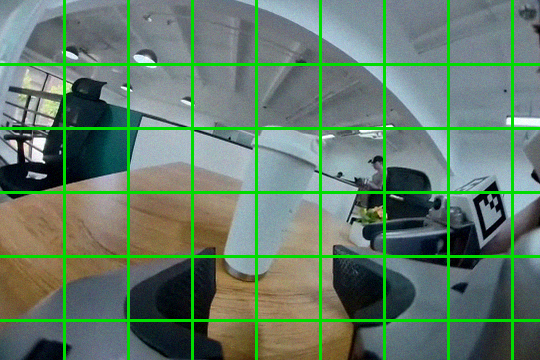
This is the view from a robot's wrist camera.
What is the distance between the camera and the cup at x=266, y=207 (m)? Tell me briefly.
Depth: 0.170 m.
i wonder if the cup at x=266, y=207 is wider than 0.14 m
no
